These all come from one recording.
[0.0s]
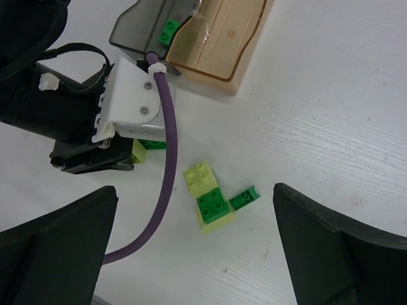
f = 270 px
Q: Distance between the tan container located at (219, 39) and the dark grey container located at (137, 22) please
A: around 11.1cm
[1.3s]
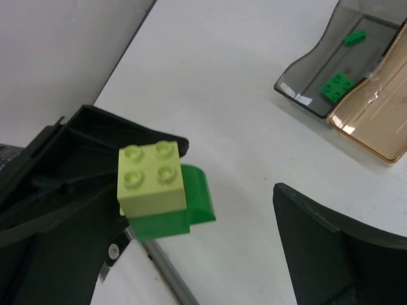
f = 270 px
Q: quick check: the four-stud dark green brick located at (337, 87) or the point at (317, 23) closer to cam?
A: the four-stud dark green brick located at (337, 87)
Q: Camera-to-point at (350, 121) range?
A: around 34.6cm
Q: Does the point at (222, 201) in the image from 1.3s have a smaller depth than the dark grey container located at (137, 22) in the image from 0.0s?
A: no
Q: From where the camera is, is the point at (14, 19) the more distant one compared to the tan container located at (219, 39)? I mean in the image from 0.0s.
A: no
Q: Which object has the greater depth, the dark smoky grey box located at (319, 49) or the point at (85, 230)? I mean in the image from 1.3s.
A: the dark smoky grey box located at (319, 49)
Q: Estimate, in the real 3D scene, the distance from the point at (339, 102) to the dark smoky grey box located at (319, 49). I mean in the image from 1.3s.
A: around 9.9cm
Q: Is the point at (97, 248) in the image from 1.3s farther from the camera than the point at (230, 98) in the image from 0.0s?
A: no
